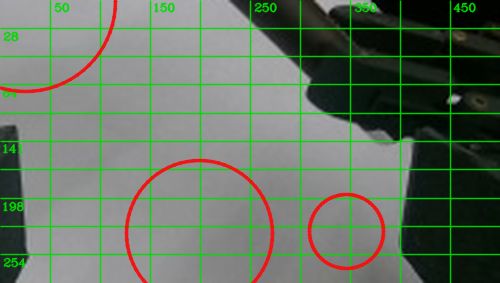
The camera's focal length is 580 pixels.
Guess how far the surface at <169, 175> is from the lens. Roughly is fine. About 27 cm.
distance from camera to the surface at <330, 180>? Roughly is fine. About 34 cm from the camera.
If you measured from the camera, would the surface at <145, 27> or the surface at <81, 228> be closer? The closer one is the surface at <81, 228>.
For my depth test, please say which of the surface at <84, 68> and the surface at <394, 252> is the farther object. That would be the surface at <394, 252>.
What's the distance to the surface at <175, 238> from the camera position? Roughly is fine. The depth is 26 cm.
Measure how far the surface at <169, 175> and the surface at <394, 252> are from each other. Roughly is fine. It comes to 14 cm.
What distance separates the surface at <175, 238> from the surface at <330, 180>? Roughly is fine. roughly 12 cm
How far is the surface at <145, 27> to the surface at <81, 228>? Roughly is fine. approx 13 cm
